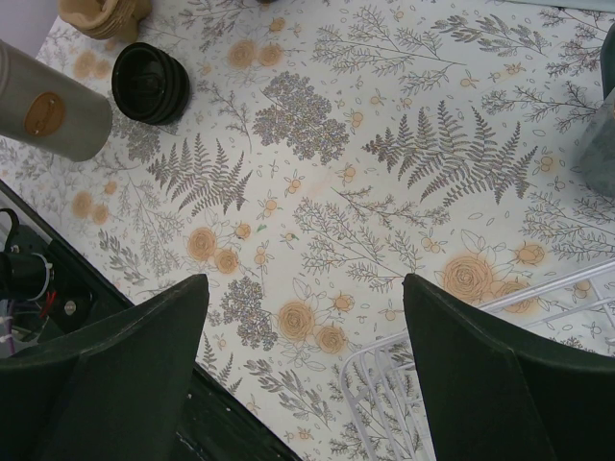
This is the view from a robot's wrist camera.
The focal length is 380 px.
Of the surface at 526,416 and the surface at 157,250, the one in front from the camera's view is the surface at 526,416.
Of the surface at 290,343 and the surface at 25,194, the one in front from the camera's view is the surface at 290,343.
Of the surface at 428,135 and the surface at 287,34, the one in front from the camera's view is the surface at 428,135.
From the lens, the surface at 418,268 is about 35.5 cm away.
